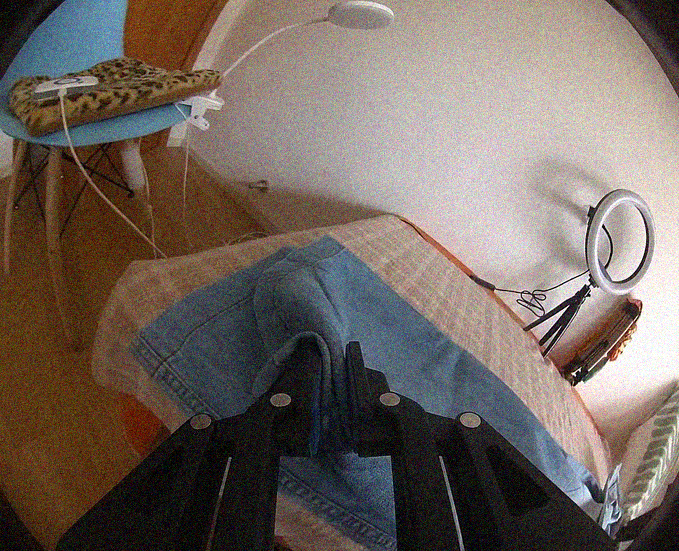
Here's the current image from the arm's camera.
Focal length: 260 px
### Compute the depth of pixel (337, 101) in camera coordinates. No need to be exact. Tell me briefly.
The depth is 668 mm.

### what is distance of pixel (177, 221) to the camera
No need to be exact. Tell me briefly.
Somewhere near 794 mm.

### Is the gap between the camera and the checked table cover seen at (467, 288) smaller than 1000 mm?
Yes.

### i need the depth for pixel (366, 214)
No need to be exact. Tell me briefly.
That's 735 mm.

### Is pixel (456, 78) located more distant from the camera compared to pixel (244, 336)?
Yes.

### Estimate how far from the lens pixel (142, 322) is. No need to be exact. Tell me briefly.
Approximately 140 mm.

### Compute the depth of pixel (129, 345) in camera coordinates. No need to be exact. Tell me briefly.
Depth: 126 mm.

